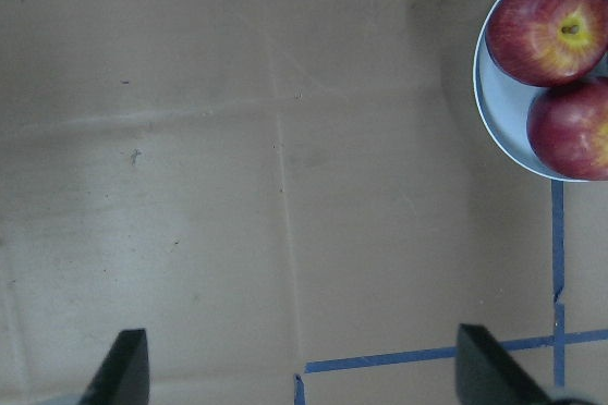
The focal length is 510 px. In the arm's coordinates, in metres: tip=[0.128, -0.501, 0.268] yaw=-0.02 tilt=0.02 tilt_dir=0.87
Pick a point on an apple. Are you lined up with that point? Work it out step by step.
Apple: pixel (546, 36)
Going straight down, the gripper lands at: (274, 198)
Error right in the picture ≈ 0.185 m
Error up in the picture ≈ 0.121 m
Picture right, in the arm's axes = (cos(yaw), sin(yaw)) = (cos(-0.02), sin(-0.02)) = (1.000, -0.020)
Picture up, in the arm's axes = (-sin(yaw), cos(yaw)) = (0.020, 1.000)
Move = error right × picture right + error up × picture up = 0.185 × (1.000, -0.020) + 0.121 × (0.020, 1.000) = (0.187, 0.117) m
Goal = tip + move = (0.128, -0.501) + (0.187, 0.117) = (0.315, -0.384) m
Distance to move = √(0.187² + 0.117²) = 0.221 m
Lined up (within 0.02 m)? 0.221 ≥ 0.02, so no
